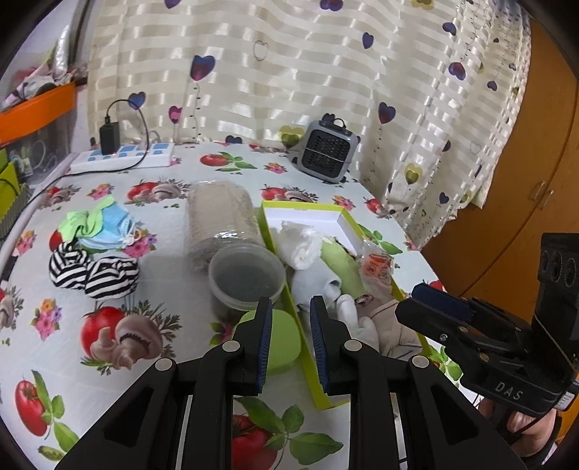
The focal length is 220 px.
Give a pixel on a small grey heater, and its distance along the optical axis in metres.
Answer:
(327, 154), 0.468 metres

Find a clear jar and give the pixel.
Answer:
(246, 278)

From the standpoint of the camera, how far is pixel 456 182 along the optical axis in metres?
0.68

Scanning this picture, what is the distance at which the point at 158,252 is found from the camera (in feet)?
0.81

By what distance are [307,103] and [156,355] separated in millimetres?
605

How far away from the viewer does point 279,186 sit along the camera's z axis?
441 mm

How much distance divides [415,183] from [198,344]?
79.6 cm

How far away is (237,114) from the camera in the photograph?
1.542 feet

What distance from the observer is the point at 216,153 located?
482 mm

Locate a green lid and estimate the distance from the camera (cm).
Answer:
(284, 342), 15.8 cm

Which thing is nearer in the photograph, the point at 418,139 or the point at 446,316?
the point at 446,316

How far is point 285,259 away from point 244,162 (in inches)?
13.83

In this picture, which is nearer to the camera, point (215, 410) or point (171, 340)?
point (215, 410)

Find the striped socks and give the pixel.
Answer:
(94, 271)

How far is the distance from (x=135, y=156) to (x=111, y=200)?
16.1 centimetres

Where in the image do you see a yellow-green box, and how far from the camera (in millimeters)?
[308, 355], 184 millimeters

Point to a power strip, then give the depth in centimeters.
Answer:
(126, 159), 34.3 centimeters

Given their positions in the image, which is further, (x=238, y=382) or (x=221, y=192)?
(x=221, y=192)

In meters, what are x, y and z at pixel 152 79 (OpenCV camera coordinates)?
(-0.312, -0.379, 0.328)

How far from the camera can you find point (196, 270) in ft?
0.76

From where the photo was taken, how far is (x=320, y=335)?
86 mm

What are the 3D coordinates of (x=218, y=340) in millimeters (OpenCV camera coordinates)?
(-70, 93, 199)

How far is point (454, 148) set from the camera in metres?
0.64
